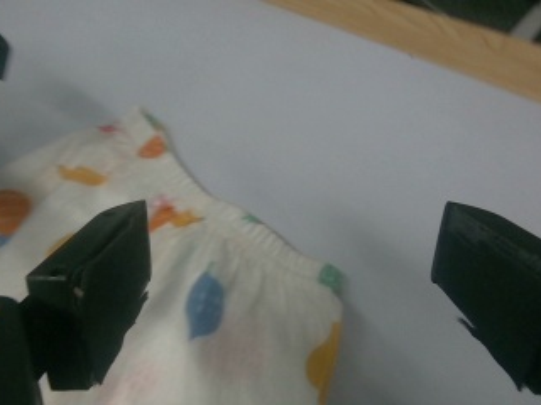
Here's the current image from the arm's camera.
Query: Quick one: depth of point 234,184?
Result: 8.8 in
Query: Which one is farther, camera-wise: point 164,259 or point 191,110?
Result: Point 191,110
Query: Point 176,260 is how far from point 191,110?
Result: 4.8 in
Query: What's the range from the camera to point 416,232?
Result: 7.9 in
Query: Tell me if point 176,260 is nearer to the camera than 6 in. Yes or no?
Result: No
